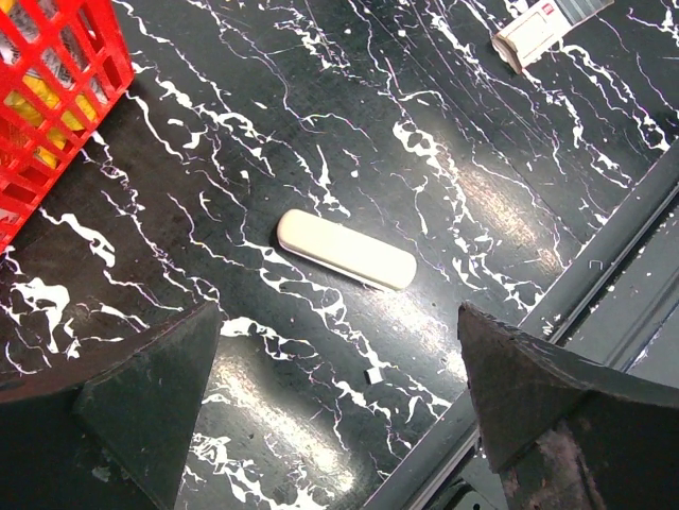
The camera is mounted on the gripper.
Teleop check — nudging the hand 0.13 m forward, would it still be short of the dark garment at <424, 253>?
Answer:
I can't find the dark garment in this picture.
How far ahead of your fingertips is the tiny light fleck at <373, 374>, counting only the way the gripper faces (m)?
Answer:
~0.066 m
